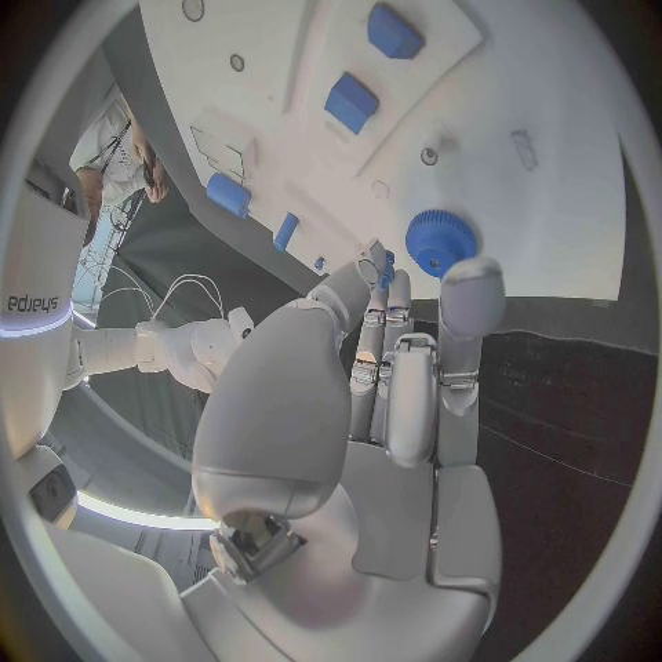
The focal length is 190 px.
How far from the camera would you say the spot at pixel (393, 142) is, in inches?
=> Around 3.6 inches.
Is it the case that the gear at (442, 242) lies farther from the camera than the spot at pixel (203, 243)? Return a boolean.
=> false
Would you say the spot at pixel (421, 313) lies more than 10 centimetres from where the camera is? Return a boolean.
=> true
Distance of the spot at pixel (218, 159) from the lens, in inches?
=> Roughly 5.9 inches from the viewpoint.
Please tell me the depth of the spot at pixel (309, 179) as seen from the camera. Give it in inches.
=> Maybe 6.1 inches.
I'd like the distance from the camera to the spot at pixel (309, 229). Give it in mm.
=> Looks like 229 millimetres.
